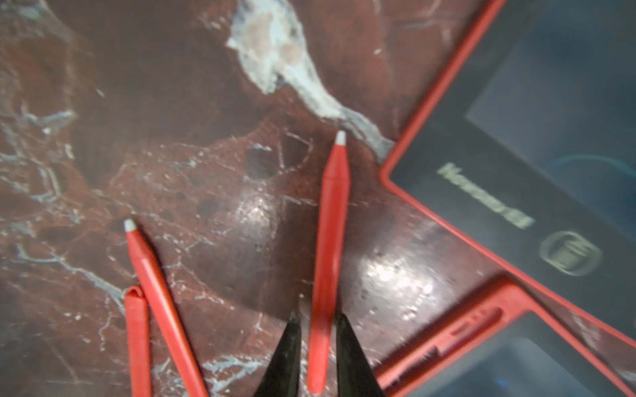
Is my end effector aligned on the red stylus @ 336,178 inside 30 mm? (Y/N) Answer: N.
